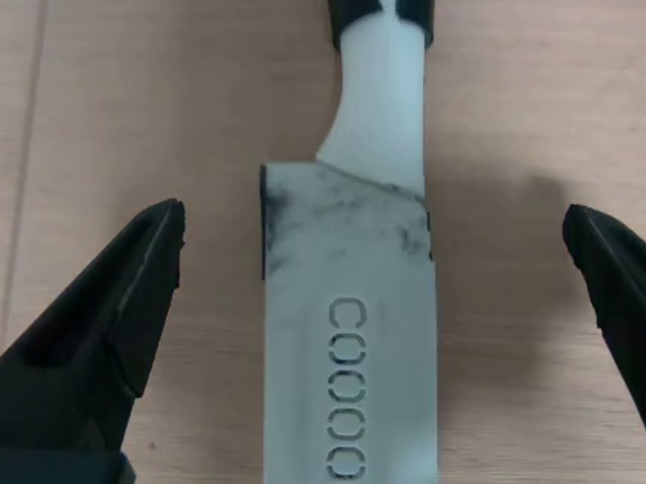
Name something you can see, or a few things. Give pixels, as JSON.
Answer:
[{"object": "blade", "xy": [369, 229]}]

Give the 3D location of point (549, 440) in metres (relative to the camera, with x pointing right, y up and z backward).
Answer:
(0.069, -0.060, -0.151)

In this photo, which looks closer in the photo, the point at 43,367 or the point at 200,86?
the point at 43,367

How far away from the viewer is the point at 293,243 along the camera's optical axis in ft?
0.422

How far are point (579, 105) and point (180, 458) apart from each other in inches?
6.70

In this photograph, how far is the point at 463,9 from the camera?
0.554 ft

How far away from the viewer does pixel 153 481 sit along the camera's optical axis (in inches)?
6.05

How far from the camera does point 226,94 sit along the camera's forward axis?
0.571 ft

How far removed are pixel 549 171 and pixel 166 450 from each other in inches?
5.90

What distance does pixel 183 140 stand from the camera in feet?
0.564

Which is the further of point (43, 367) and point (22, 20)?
point (22, 20)

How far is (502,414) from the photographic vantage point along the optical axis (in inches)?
6.02

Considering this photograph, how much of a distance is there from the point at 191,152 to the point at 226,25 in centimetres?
4.8

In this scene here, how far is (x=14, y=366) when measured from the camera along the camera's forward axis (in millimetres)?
77

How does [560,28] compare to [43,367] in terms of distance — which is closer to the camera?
[43,367]

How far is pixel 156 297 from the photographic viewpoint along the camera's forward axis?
108 millimetres

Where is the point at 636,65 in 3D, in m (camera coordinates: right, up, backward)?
(0.106, 0.060, -0.164)

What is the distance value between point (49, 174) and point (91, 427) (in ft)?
0.382
